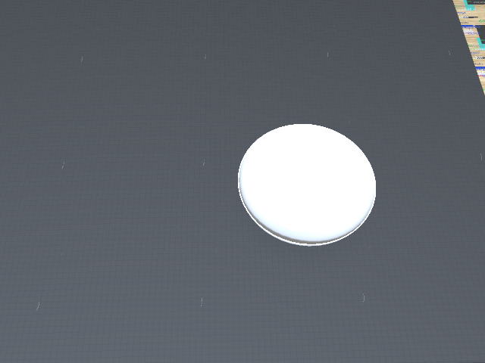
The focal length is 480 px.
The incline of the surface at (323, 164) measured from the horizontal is 41°.
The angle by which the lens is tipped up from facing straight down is 28°.
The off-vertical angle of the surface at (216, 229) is 90°.
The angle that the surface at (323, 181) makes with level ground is 0°.
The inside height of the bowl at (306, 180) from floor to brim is 0.054 m.
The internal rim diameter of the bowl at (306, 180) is 0.201 m.
